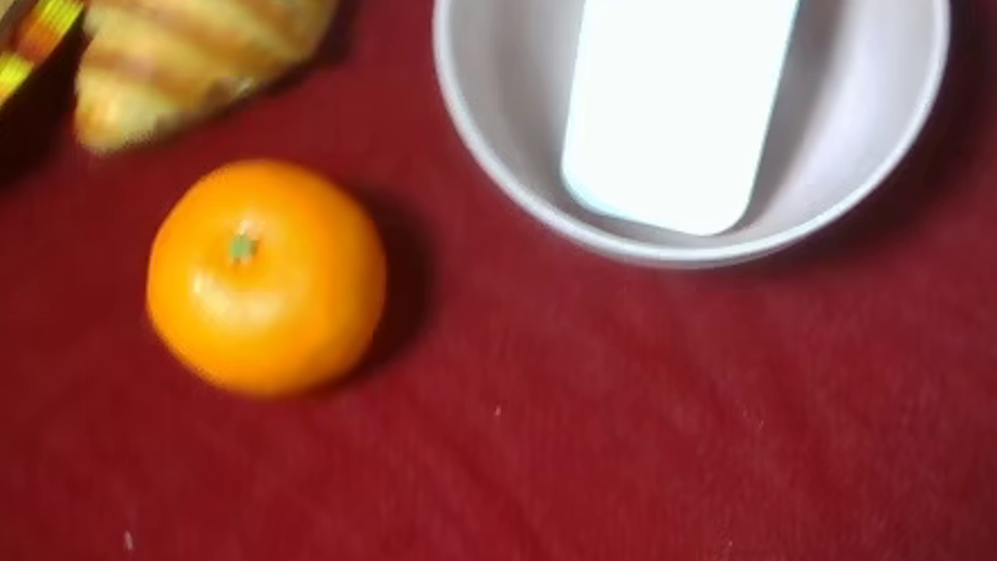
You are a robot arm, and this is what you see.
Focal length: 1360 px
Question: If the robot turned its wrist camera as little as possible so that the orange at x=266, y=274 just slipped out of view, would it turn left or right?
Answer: right

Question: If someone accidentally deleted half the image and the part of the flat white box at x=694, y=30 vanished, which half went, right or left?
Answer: right

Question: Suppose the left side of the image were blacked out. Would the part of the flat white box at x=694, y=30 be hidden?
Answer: no

